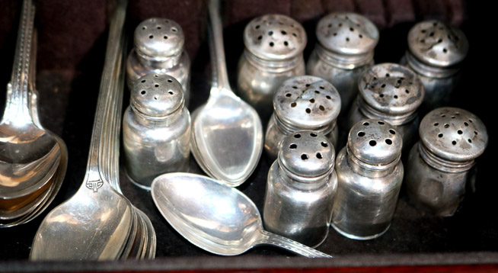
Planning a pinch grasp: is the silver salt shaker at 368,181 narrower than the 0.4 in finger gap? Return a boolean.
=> false
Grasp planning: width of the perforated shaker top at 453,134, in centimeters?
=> 2.7 cm
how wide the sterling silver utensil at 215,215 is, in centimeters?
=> 2.7 cm
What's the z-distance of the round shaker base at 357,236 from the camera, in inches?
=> 14.1 in
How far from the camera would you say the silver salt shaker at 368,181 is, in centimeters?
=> 33.8 cm
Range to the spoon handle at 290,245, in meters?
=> 0.338 m
